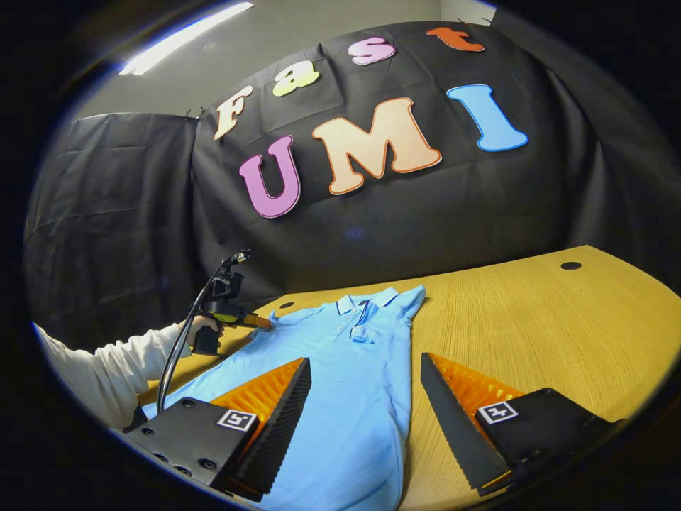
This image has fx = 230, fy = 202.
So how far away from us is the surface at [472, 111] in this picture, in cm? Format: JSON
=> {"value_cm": 45.5}
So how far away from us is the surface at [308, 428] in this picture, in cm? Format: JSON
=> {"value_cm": 18.5}
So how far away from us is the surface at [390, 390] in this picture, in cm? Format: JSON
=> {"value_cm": 22.0}
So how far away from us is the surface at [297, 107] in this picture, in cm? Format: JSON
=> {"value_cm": 69.1}
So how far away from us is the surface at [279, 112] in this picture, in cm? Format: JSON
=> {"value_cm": 72.3}
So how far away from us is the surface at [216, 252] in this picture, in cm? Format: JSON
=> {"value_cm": 98.3}
